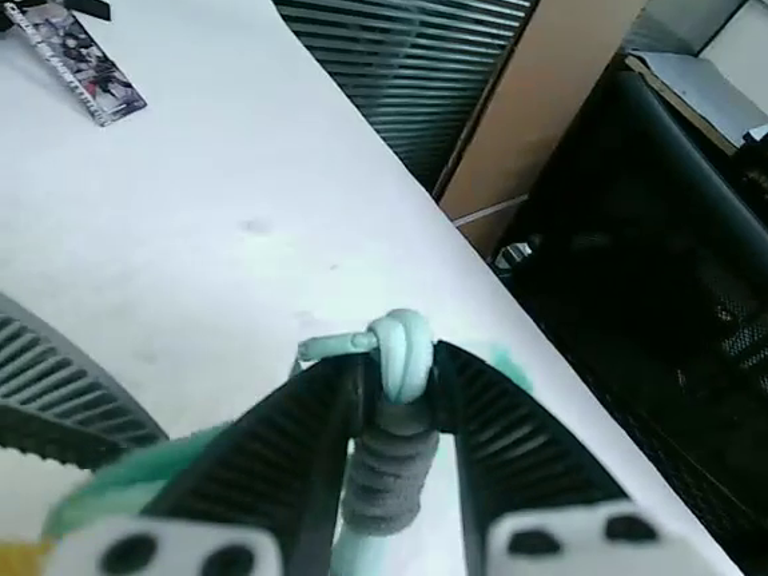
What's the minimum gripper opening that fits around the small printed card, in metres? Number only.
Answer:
0.040
